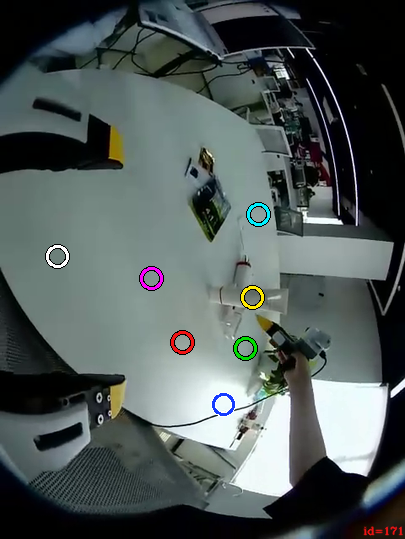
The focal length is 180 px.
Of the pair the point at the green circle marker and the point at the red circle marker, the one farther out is the point at the green circle marker.
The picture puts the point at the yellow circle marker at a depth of 37 centimetres.
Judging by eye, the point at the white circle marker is 16 centimetres from the camera.
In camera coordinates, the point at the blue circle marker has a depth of 58 centimetres.
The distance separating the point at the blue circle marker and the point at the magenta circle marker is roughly 63 centimetres.
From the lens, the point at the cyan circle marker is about 74 centimetres away.
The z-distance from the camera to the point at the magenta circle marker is 28 centimetres.
